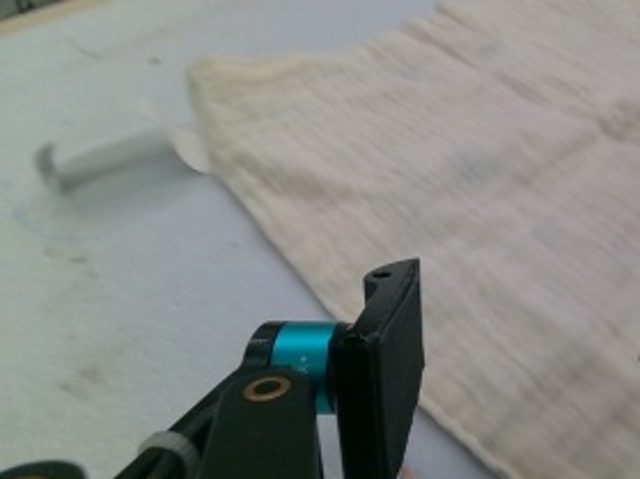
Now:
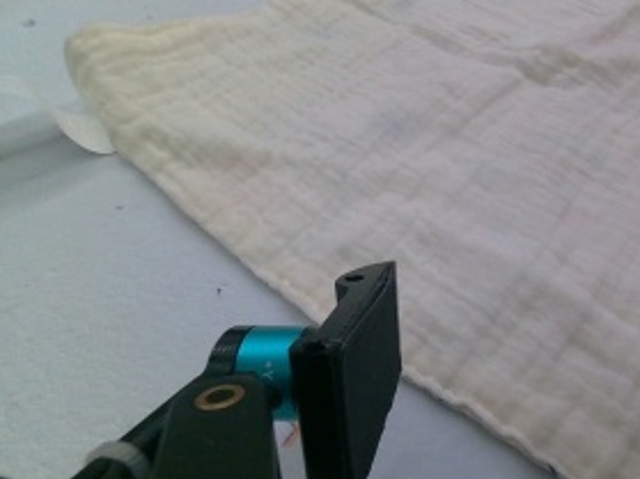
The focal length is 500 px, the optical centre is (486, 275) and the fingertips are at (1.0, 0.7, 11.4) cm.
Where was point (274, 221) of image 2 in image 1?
[345, 253]
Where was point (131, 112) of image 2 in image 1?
[229, 138]
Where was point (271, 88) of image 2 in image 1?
[357, 124]
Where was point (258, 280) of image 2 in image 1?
[326, 312]
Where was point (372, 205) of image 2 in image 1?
[439, 248]
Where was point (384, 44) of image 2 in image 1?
[467, 89]
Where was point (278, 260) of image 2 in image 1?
[346, 293]
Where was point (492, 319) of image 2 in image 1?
[538, 384]
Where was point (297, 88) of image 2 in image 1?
[381, 126]
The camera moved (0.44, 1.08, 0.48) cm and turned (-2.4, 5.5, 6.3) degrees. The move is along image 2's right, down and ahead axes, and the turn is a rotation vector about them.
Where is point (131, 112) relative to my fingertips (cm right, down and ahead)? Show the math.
Same point in image 1: (229, 138)
Lens distortion: small
With the camera's turn undone = (229, 138) rotated by (2.4, -5.5, -6.3) degrees = (145, 140)
Disparity in y = 140 - 112 = 28 px
Pixels from centre = 140 - 275 = -135 px
Depth = (focal length * move down - pixels from centre * move ahead) / disparity = (500 * 1.08 - (-135) * 0.48) / 28 = (540 - (-64.8)) / 28 = 604.8 / 28 = 21.6 cm
Right of the camera: about -15.5 cm
Down from the camera: about -7.1 cm
Offset = (right, down, depth) - fingertips = (-15.5, -7.1, 21.6) - (1.0, 0.7, 11.4) = (-16.5, -7.8, 10.2) cm
Is that point where the fingertips would close? no
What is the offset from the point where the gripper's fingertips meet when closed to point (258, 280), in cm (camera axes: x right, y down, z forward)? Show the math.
Same point in image 1: (326, 312)
Lens distortion: small
With the camera's turn undone = (326, 312) rotated by (2.4, -5.5, -6.3) degrees = (276, 313)
Disparity in y = 313 - 280 = 33 px
Pixels from centre = 313 - 275 = 38 px
Depth = (focal length * move down - pixels from centre * move ahead) / disparity = (500 * 1.08 - 38 * 0.48) / 33 = (540 - 18.24) / 33 = 521.76 / 33 = 15.8 cm
Right of the camera = (x - centre x) * depth / focal length = (258 - 486) * 15.8 / 500 = -7.2 cm
Down from the camera = (y - centre y) * depth / focal length = (280 - 275) * 15.8 / 500 = 0.2 cm
Offset = (right, down, depth) - fingertips = (-7.2, 0.2, 15.8) - (1.0, 0.7, 11.4) = (-8.2, -0.5, 4.4) cm
Is that point where the fingertips would close? no
